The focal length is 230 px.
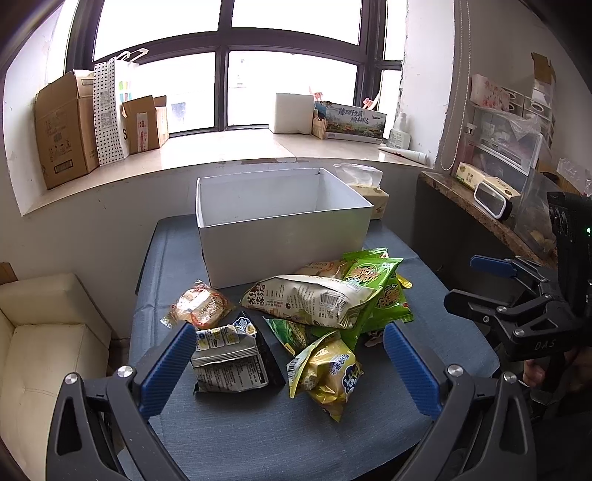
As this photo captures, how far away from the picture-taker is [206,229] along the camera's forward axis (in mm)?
288

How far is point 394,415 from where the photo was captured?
21.3 cm

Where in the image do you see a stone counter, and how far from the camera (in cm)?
(485, 217), 46.5 cm

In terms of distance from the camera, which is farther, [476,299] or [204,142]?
[204,142]

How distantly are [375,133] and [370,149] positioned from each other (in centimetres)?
19.7

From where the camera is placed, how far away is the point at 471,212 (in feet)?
1.67

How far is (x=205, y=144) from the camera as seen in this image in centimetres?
65.4

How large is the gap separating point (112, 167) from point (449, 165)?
119.3cm

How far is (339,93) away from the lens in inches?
37.70

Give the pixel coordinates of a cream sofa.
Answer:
(44, 333)

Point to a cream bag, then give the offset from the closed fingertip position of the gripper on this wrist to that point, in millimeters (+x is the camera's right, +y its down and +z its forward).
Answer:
[310,302], offset (22, 19, 135)

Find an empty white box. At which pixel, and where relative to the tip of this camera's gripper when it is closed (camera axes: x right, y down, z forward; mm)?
[285, 242], offset (-11, -56, 220)

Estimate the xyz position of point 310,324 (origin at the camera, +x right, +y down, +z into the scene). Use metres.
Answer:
(0.023, 0.087, 0.282)

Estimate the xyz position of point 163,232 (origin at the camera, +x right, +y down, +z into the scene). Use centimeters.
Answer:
(-30.7, -5.8, 47.8)

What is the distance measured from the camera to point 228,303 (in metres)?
0.33

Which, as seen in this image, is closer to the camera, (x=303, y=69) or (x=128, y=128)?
(x=128, y=128)

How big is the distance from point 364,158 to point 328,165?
13.3 cm

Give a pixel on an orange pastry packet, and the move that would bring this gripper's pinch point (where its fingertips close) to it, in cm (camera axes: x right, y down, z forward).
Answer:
[201, 305], offset (-13.3, 3.7, 18.0)

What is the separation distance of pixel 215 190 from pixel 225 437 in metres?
0.45

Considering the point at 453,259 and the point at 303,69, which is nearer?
the point at 303,69

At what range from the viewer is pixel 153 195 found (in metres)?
0.48

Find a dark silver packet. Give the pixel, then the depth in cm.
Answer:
(229,361), 23.1 cm

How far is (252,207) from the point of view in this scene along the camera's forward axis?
1.681ft
